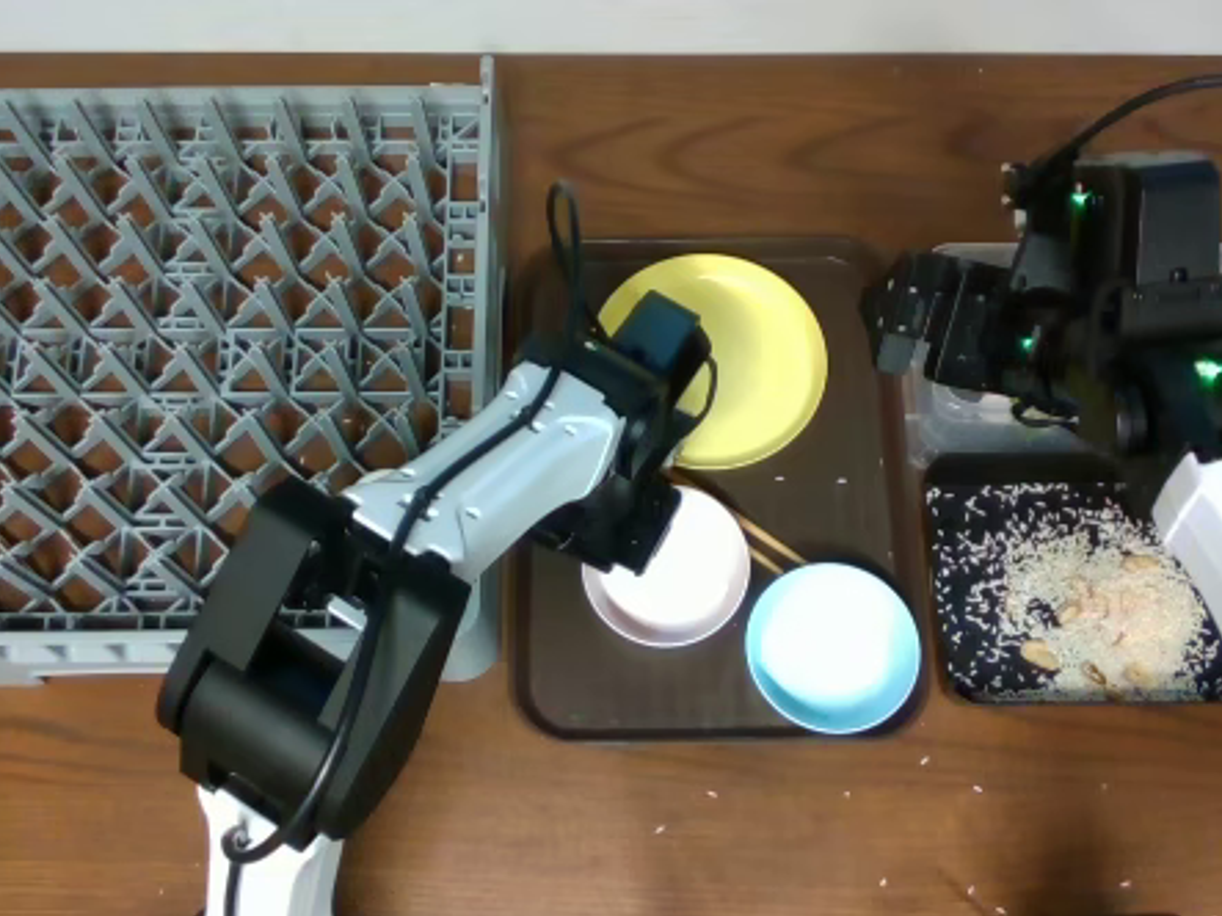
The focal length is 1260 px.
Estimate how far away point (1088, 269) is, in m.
0.588
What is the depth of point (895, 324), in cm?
68.6
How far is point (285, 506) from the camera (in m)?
0.498
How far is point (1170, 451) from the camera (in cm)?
51.2
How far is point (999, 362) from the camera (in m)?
0.669
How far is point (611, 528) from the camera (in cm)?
80.8
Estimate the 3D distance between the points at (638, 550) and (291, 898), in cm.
32.4
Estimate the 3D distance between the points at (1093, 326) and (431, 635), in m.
0.357
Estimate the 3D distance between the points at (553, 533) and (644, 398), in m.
0.201
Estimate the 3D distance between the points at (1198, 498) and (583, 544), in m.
0.408
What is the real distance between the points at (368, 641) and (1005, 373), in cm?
37.6
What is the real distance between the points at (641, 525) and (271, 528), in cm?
36.9
